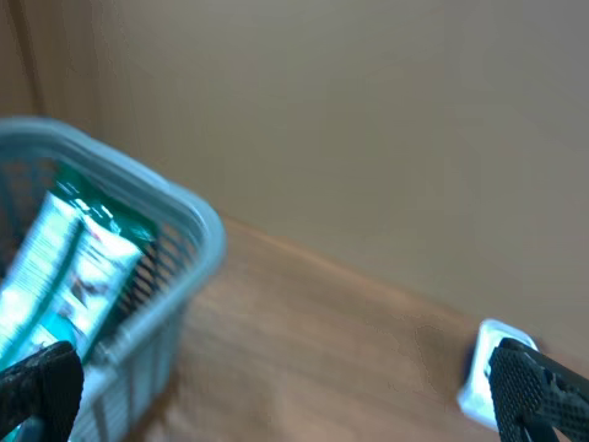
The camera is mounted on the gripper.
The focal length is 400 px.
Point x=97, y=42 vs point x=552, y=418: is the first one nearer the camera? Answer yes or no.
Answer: no
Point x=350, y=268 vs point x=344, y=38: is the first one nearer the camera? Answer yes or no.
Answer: no
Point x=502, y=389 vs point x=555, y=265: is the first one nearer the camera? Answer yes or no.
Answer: yes
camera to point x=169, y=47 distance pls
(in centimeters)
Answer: That's 60.2 centimetres.
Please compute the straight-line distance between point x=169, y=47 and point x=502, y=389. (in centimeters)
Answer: My estimate is 64.1 centimetres.
